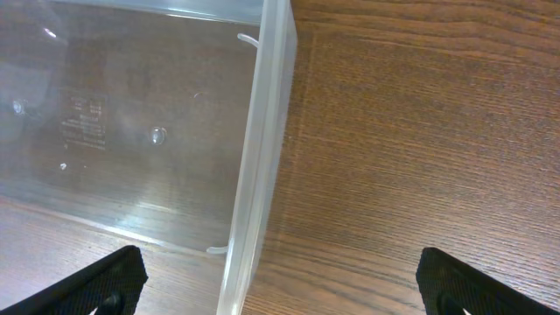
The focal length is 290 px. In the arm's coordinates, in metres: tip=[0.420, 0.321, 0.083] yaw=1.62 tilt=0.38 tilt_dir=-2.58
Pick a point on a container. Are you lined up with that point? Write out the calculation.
Container: at (146, 82)
Spot straight below the gripper: (305, 196)
Gap right in the picture ≈ -0.113 m
Gap up in the picture ≈ 0.077 m
Picture right, in the arm's axes = (cos(yaw), sin(yaw)) = (cos(1.62), sin(1.62)) = (-0.049, 0.999)
Picture up, in the arm's axes = (-sin(yaw), cos(yaw)) = (-0.999, -0.049)
Move = gap right × picture right + gap up × picture up = -0.113 × (-0.049, 0.999) + 0.077 × (-0.999, -0.049) = (-0.071, -0.117) m
Goal = tip + move = (0.420, 0.321) + (-0.071, -0.117) = (0.349, 0.204) m
Length of the move = √((-0.071)² + (-0.117)²) = 0.137 m
Lined up (within 0.02 m)? 0.137 ≥ 0.02, so no
